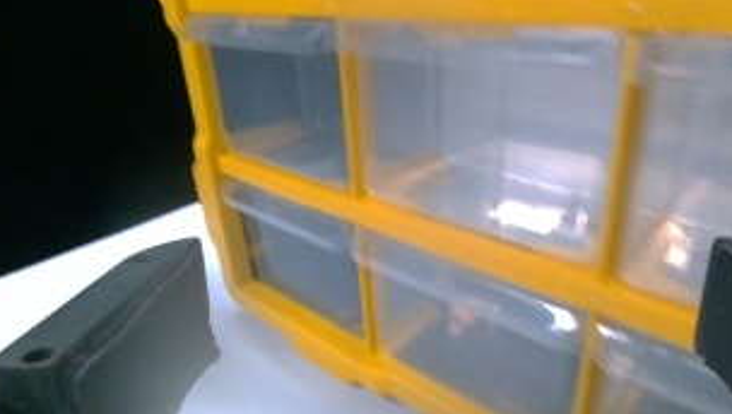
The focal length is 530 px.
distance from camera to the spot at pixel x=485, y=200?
Roughly 0.211 m.
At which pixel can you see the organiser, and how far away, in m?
x=475, y=249, 0.210 m
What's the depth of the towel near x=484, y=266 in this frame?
I don't see the towel anywhere in the frame.
